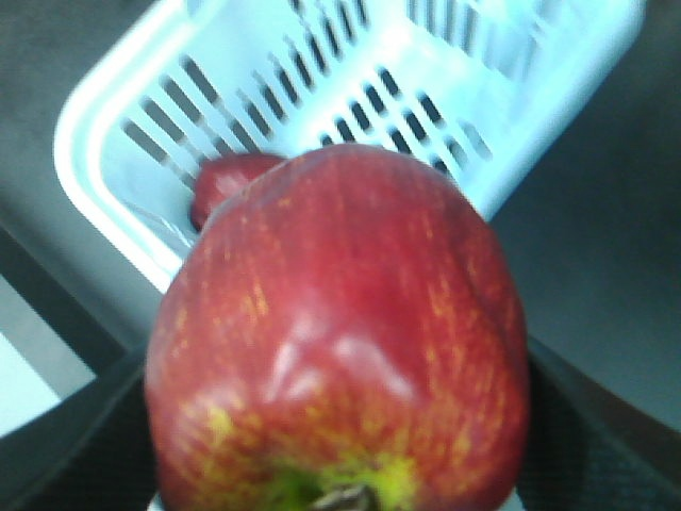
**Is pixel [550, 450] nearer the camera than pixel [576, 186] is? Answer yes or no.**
Yes

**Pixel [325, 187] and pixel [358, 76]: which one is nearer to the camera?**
Pixel [325, 187]

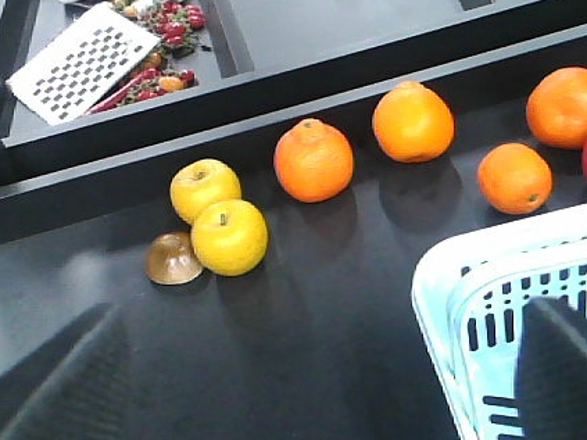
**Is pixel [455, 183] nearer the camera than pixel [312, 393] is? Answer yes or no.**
No

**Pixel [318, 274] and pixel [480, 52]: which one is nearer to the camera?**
Pixel [318, 274]

